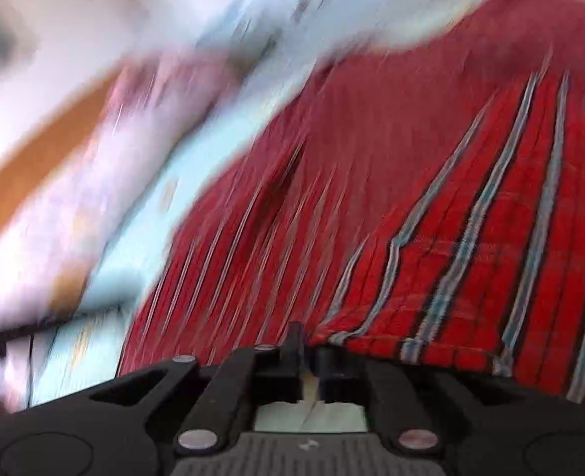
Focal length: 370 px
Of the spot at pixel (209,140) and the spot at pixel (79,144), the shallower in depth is the spot at pixel (209,140).
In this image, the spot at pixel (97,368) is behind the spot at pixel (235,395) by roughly 423 mm.
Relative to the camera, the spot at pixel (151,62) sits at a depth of 1273 mm.
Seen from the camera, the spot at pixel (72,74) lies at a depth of 1667 mm.
